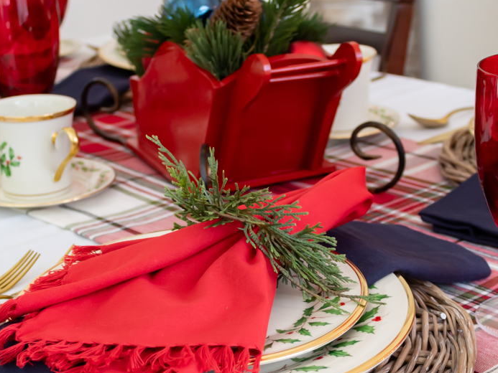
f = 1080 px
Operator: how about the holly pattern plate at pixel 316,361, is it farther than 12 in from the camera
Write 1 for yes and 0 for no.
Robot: 1
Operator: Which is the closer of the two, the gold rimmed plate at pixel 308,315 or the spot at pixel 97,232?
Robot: the gold rimmed plate at pixel 308,315
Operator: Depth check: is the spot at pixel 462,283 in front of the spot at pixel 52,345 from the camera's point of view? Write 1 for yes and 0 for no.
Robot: 0
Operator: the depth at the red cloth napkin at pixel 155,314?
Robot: 28.8 in
